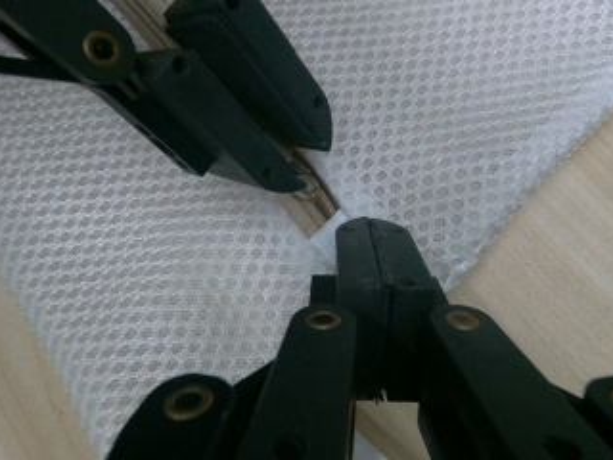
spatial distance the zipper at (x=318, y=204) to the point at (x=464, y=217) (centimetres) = 3.6
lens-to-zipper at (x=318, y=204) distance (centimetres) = 10.5
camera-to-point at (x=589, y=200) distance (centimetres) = 11.0
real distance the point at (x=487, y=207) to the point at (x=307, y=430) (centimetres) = 7.7
